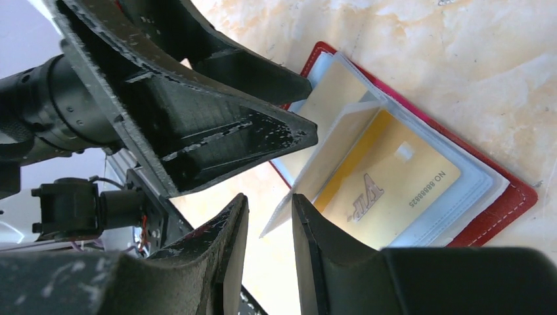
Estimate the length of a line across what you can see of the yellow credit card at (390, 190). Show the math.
True size: about 5.5 cm
Edge pixels: (347, 157), (420, 213)
Size in the image = sqrt((420 - 347)^2 + (213 - 157)^2) = 92 px
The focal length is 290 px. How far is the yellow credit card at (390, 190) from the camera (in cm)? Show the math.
Depth = focal length * true size / size in the image = 290 * 5.5 / 92 = 17.3 cm
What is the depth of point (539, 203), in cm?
12.2
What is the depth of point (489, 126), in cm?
13.4
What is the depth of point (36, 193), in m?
0.370
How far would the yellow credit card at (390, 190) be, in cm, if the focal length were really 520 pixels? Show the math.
Depth = focal length * true size / size in the image = 520 * 5.5 / 92 = 31.1 cm
